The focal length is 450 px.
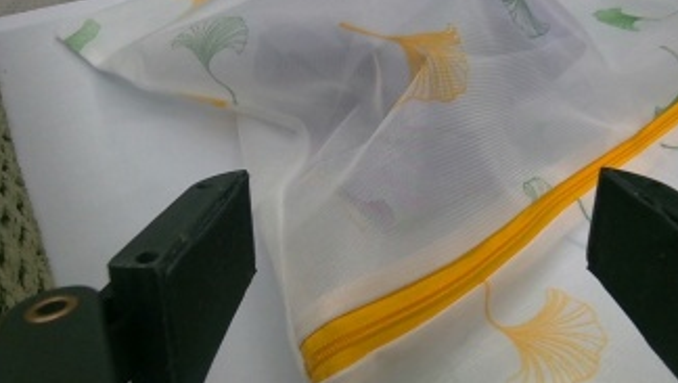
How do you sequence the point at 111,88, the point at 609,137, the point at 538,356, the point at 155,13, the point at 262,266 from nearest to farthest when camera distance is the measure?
the point at 538,356 → the point at 262,266 → the point at 609,137 → the point at 111,88 → the point at 155,13

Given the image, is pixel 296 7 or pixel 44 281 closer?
pixel 44 281

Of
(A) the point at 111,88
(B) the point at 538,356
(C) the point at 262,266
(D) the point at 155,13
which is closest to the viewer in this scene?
(B) the point at 538,356

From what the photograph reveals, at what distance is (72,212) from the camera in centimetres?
22.4

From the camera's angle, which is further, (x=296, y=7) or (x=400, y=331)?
(x=296, y=7)

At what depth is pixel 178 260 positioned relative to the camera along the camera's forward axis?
69 millimetres

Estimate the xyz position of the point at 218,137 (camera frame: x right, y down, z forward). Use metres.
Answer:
(-0.067, -0.031, 0.258)

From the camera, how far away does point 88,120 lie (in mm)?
276

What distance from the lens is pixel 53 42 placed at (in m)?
0.348

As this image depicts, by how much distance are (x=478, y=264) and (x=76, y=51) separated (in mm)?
319

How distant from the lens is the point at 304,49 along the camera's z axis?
21.3 centimetres

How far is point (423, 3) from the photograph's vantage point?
20.8cm

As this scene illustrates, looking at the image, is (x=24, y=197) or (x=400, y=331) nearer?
(x=400, y=331)

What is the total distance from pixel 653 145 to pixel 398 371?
0.194 m

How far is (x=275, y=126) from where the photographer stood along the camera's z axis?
248mm

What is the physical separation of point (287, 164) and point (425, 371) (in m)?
0.117

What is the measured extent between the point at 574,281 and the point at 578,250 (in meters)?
0.018

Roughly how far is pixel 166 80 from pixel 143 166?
0.182ft

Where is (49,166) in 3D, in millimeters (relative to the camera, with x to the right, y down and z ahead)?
(-152, -14, 248)

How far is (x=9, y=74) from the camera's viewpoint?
318 millimetres

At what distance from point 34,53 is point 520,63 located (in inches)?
13.14

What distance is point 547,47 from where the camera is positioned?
0.222m

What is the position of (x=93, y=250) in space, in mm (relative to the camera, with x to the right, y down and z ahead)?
(-107, 25, 207)
